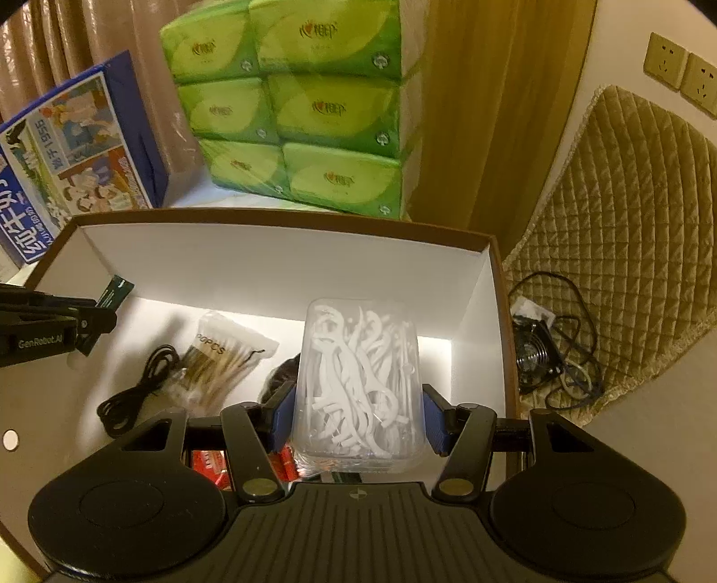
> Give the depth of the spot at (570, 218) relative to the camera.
Around 21.7 inches.
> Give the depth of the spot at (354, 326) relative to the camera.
Around 6.0 inches.
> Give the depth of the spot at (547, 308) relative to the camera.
Around 25.9 inches.
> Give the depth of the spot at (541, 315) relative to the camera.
Around 23.0 inches.
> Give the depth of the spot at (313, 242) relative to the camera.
Around 8.2 inches.
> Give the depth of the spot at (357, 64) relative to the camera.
Around 8.5 inches.
